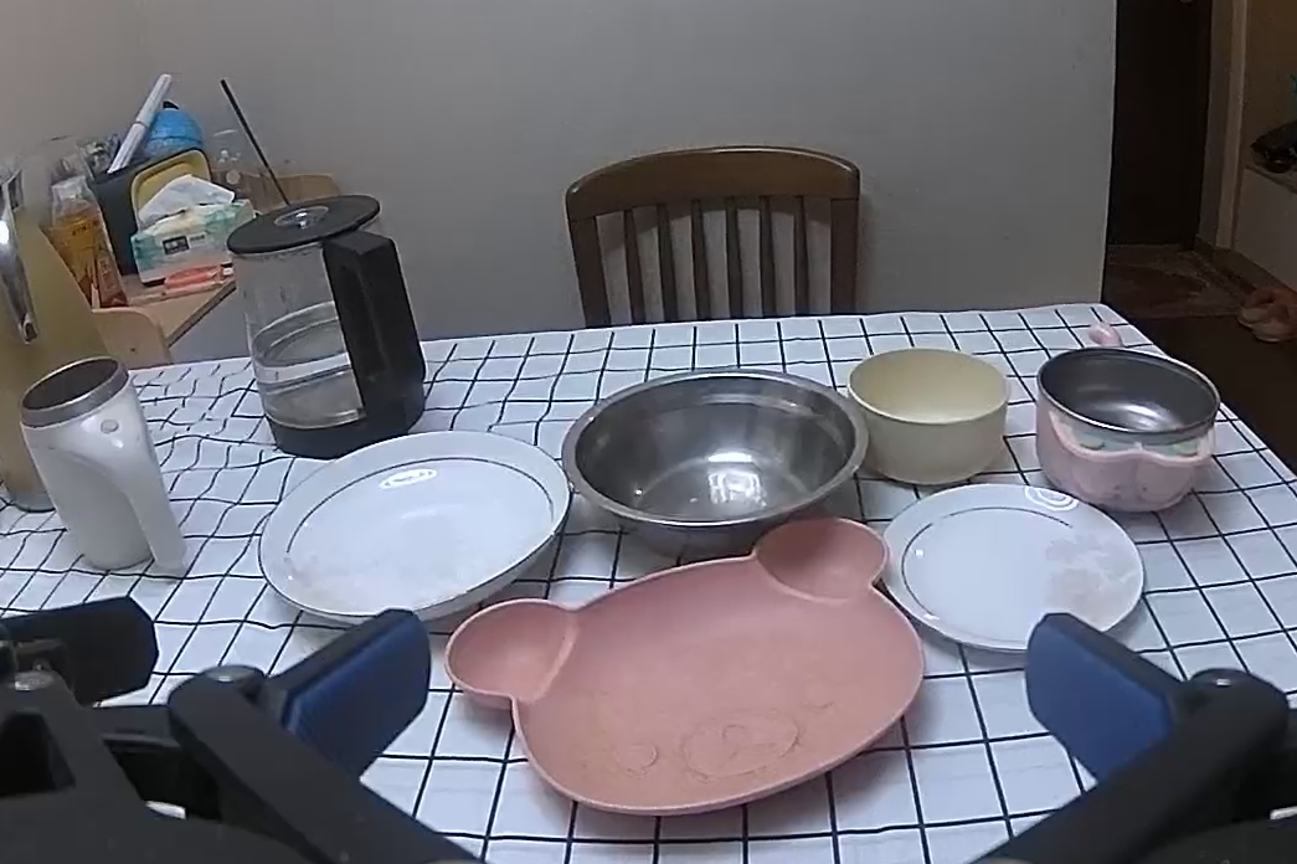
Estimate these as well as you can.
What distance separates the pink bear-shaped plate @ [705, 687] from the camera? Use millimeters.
roughly 446 mm
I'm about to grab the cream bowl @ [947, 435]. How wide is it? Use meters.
roughly 0.090 m
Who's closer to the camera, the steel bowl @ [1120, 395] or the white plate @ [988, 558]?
the white plate
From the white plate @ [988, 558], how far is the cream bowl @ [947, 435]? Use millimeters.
roughly 86 mm
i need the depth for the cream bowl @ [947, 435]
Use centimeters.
roughly 56.4 cm
